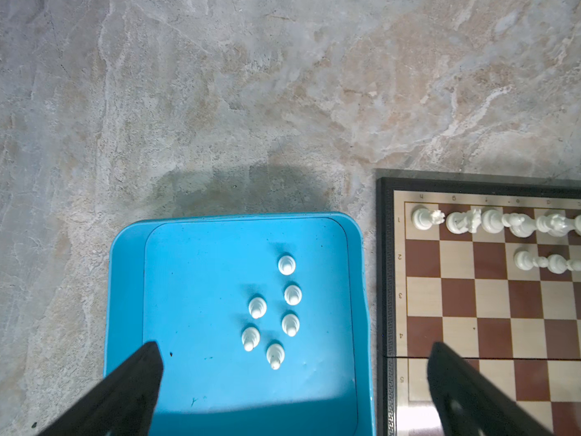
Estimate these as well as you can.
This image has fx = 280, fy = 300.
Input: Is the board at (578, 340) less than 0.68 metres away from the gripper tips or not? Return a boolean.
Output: true
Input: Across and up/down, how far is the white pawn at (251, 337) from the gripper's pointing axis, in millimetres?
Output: It's 34 millimetres to the left and 120 millimetres down in the gripper's frame.
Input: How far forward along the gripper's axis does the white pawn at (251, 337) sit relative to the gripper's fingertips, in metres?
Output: Close to 0.101 metres.
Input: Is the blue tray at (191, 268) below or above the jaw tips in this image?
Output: In the image, the blue tray at (191, 268) is above the jaw tips.
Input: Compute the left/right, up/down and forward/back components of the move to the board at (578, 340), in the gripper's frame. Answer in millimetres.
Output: The hand-frame displacement from the fingertips to the board at (578, 340) is 255 millimetres to the right, 130 millimetres down and 102 millimetres forward.
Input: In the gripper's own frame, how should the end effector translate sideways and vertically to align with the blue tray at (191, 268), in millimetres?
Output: To center the blue tray at (191, 268) on the tool axis, the gripper moves 90 millimetres to the left and 79 millimetres down.
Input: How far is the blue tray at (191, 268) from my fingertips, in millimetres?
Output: About 181 millimetres.
